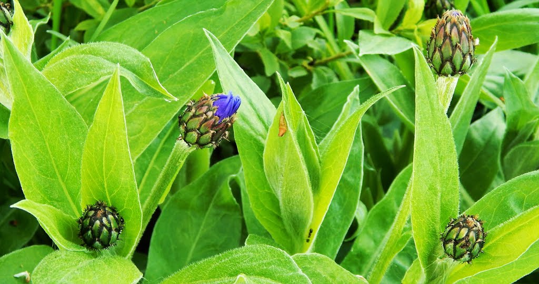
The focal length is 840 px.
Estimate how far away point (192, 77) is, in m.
0.334
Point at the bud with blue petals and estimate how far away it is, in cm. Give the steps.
Location: (208, 119)
Endpoints: (183, 139), (238, 96)
Apparent size = √((238 − 183)² + (139 − 96)²) = 70 px
True size ≈ 2.3 cm
Distance = focal length × true size / apparent size = 840 × 2.3 / 70 = 27.6 cm
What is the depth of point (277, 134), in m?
0.295
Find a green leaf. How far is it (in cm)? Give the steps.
Location: (432, 169)
Endpoints: (418, 49), (433, 273)
Apparent size = √((433 − 418)² + (273 − 49)²) = 225 px
True size ≈ 7.5 cm
Distance = focal length × true size / apparent size = 840 × 7.5 / 225 = 28.0 cm
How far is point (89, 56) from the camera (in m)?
0.302
